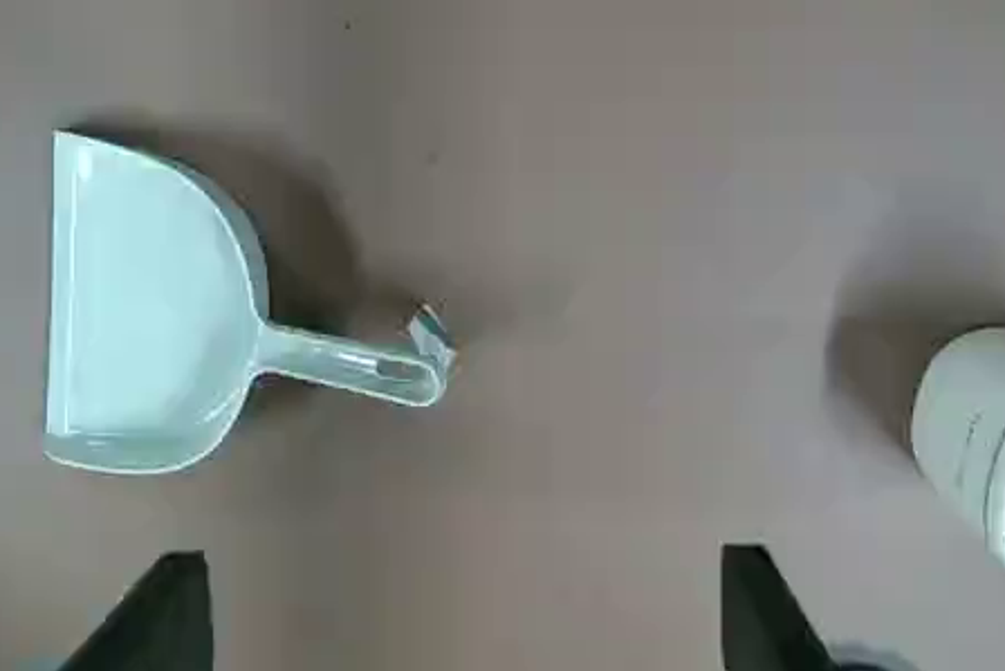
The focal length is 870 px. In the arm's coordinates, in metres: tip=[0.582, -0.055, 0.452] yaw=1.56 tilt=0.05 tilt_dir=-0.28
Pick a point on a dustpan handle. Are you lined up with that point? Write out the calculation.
Dustpan handle: at (386, 373)
Where the gripper would land: (519, 223)
Error right in the picture ≈ -0.086 m
Error up in the picture ≈ -0.094 m
Picture right, in the arm's axes = (cos(yaw), sin(yaw)) = (cos(1.56), sin(1.56)) = (0.011, 1.000)
Picture up, in the arm's axes = (-sin(yaw), cos(yaw)) = (-1.000, 0.011)
Move = error right * picture right + error up * picture up = -0.086 * (0.011, 1.000) + (-0.094) * (-1.000, 0.011) = (0.093, -0.087) m
Goal = tip + move = (0.582, -0.055) + (0.093, -0.087) = (0.675, -0.142) m
Length of the move = sqrt(0.093^2 + (-0.087)^2) = 0.127 m
Lined up (within 0.02 m)? 0.127 >= 0.02, so no
